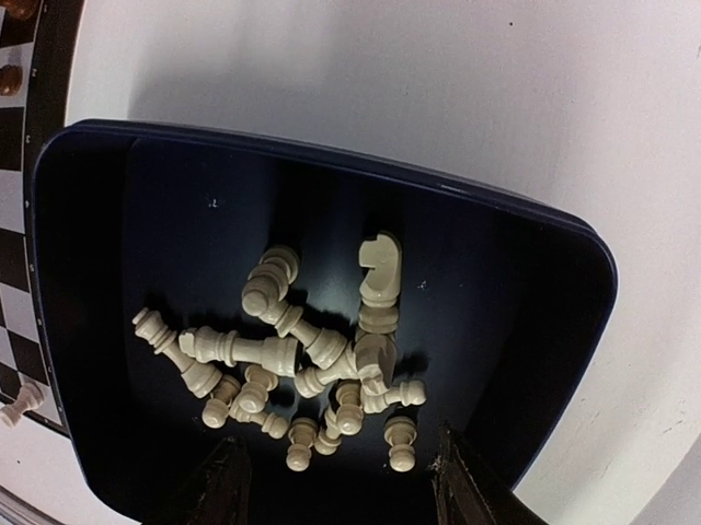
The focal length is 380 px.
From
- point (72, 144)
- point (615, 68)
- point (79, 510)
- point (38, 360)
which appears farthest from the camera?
point (79, 510)

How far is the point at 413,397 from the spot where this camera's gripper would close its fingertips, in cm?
6.4

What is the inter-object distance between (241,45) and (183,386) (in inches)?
6.45

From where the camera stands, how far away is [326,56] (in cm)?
12.9

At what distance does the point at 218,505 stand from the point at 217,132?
0.089 meters

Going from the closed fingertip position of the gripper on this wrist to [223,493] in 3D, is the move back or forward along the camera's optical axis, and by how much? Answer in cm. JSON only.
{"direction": "back", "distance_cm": 2.2}

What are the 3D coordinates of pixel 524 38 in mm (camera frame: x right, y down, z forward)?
(72, -89, 120)

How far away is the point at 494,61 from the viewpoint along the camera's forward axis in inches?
4.89

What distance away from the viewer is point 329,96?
134 mm

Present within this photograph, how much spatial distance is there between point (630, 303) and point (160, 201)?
22.7cm

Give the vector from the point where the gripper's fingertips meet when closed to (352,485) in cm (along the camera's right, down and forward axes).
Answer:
(0.6, 7.3, 9.3)

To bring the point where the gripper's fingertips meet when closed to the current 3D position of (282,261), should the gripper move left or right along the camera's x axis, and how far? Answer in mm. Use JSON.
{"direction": "left", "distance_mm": 22}

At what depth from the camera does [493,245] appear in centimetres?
14.4

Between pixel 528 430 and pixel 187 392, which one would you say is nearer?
pixel 528 430

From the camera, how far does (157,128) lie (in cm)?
8.7

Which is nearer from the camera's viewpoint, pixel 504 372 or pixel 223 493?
pixel 223 493

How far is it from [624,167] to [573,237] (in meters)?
0.072

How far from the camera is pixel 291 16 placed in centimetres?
12.4

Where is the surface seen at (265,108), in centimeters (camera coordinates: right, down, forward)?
(-3.0, -6.0, 13.6)

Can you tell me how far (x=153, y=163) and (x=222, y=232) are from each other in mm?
43

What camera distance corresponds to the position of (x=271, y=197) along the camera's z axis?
0.475 ft

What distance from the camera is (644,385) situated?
164 millimetres

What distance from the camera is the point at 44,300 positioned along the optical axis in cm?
10.4

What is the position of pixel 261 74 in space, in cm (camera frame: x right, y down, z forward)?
(-3.2, -7.3, 13.2)

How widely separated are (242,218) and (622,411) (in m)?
0.235

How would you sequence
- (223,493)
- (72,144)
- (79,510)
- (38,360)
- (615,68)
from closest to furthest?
1. (223,493)
2. (72,144)
3. (615,68)
4. (38,360)
5. (79,510)
